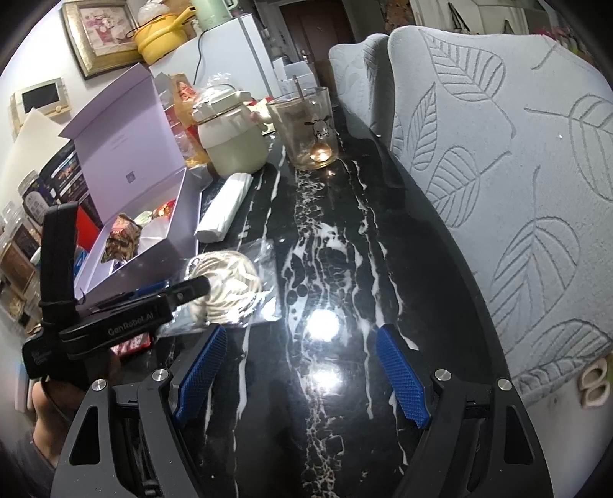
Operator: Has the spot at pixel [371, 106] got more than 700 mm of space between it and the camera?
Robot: nope
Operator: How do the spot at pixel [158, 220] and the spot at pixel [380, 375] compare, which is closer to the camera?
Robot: the spot at pixel [380, 375]
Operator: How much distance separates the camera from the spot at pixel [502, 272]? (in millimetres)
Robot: about 160 mm
